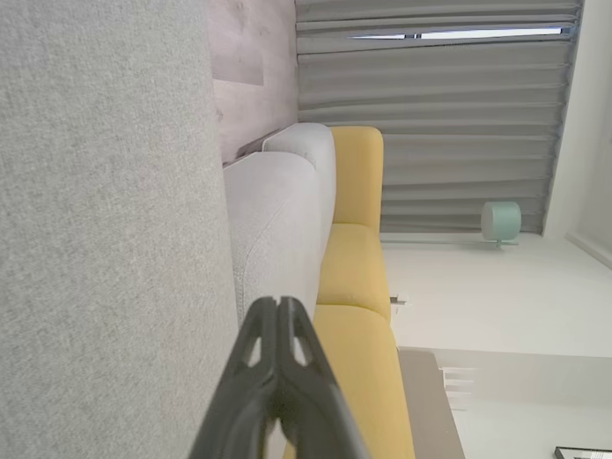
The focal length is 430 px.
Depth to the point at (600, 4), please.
314.5cm
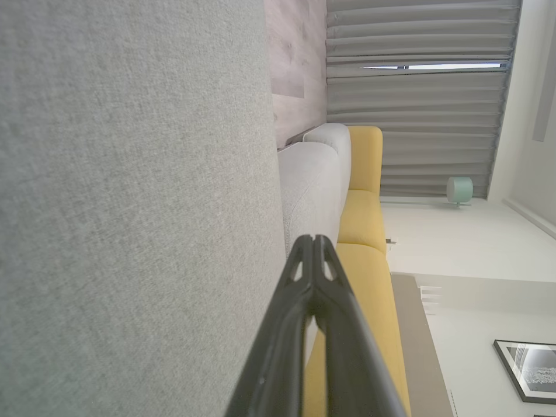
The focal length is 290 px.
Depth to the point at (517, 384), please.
125.7cm
